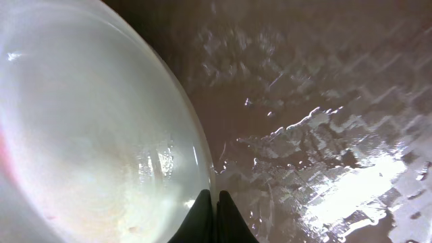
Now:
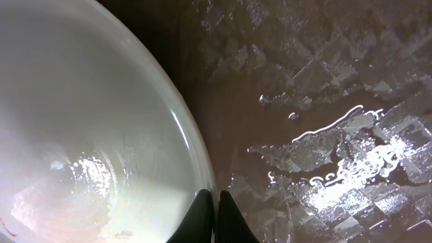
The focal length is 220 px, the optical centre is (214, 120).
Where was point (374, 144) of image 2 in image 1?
[331, 136]
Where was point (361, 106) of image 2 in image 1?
[319, 107]
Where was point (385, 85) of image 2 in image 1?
[334, 92]
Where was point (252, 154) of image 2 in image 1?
[240, 143]
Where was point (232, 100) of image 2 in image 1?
[226, 102]
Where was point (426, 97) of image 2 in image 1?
[363, 101]
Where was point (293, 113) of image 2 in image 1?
[271, 112]
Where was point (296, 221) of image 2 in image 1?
[276, 199]
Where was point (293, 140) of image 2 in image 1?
[271, 133]
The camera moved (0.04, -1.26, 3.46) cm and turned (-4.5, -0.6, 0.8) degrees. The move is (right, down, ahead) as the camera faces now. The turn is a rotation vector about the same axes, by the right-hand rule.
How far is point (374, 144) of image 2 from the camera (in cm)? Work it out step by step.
Match in image 1: (331, 136)
Lens distortion: small
Without the rotation = (331, 136) rotated by (4.5, 0.6, -0.8) degrees = (334, 117)
Parallax in x = 334 - 374 = -40 px
Pixels from centre = 334 - 214 = 120 px
Depth = (focal length * move right - pixels from centre * move ahead) / parallax = (220 * 0.04 - 120 * 3.46) / (-40) = (8.8 - 415.2) / (-40) = -406.4 / (-40) = 10.2 cm
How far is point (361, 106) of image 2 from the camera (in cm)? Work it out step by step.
Match in image 1: (319, 107)
Lens distortion: small
Without the rotation = (319, 107) rotated by (4.5, 0.6, -0.8) degrees = (322, 88)
Parallax in x = 322 - 361 = -39 px
Pixels from centre = 322 - 214 = 108 px
Depth = (focal length * move right - pixels from centre * move ahead) / parallax = (220 * 0.04 - 108 * 3.46) / (-39) = (8.8 - 373.68) / (-39) = -364.88 / (-39) = 9.4 cm
